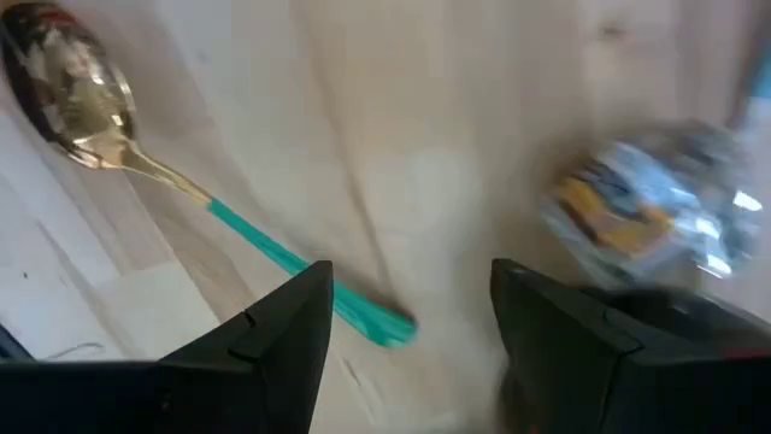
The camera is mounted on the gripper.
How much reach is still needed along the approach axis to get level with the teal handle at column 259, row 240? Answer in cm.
5.9 cm.
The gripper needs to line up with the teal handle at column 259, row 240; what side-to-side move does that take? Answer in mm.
Left: 64 mm.
